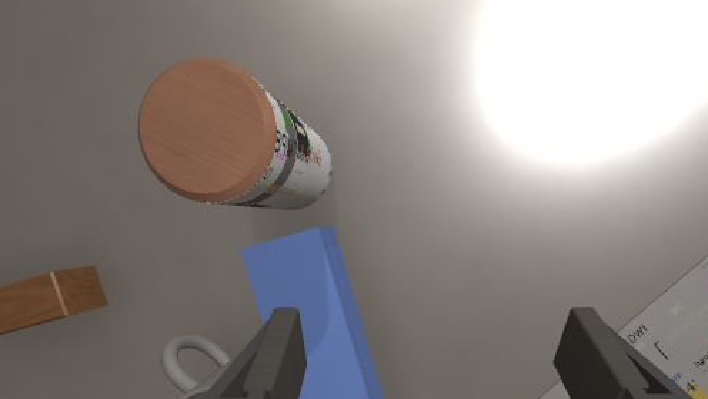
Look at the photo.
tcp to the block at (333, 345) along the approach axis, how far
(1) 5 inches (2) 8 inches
1
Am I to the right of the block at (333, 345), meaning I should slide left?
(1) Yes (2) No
1
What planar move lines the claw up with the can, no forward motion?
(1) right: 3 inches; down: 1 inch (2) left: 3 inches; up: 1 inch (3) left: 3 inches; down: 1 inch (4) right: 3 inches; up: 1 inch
2
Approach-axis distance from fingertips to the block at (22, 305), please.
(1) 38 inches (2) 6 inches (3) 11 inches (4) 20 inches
2
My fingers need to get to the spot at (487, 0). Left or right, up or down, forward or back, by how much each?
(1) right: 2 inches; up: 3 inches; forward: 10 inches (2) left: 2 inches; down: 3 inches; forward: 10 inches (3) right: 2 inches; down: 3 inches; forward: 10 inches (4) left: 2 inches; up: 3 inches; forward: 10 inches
1
